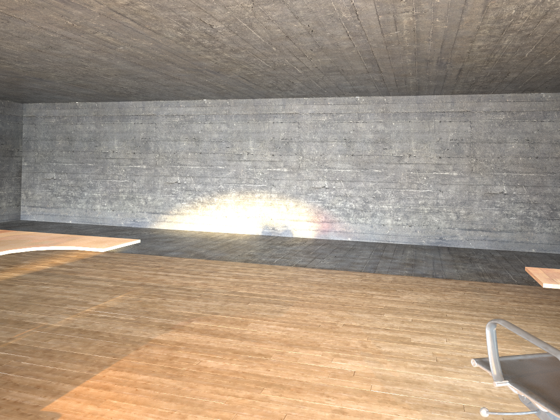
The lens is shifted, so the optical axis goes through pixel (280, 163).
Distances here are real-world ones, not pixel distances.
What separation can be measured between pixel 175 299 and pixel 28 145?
8034 millimetres

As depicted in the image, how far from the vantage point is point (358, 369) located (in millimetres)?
2915

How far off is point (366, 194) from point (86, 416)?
22.4 feet

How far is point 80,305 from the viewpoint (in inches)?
162

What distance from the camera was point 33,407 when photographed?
239 centimetres

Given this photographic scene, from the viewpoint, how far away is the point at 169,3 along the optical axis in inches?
153

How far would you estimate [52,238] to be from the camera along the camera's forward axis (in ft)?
10.0

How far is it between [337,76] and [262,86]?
149cm

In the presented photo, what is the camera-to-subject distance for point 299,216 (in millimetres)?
8968

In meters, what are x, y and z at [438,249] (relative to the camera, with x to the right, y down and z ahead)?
(2.61, 1.42, 7.92)

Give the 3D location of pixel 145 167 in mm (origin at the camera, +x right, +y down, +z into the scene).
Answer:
(-2763, 93, 9894)

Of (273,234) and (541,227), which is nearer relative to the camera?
(541,227)

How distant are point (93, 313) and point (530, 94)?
7285 millimetres

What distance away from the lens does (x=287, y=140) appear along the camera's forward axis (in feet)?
29.7

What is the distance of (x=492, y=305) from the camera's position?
4391 millimetres

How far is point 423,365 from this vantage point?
300 cm

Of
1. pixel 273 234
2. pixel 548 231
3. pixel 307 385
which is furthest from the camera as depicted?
pixel 273 234

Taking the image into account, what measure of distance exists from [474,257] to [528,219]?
4.63 feet

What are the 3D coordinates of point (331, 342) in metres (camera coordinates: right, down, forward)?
(0.36, 1.25, 3.36)

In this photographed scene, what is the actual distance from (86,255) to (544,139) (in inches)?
283

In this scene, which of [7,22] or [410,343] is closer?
[410,343]

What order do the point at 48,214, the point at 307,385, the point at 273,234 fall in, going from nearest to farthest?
1. the point at 307,385
2. the point at 273,234
3. the point at 48,214

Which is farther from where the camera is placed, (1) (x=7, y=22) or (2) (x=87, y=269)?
(2) (x=87, y=269)
